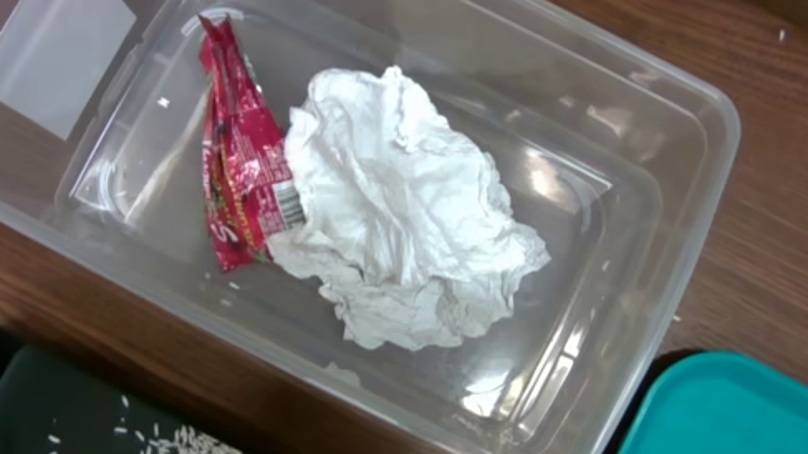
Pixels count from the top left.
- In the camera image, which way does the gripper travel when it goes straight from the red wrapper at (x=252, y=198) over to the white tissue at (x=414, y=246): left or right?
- right
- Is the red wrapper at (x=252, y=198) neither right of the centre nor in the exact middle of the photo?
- yes
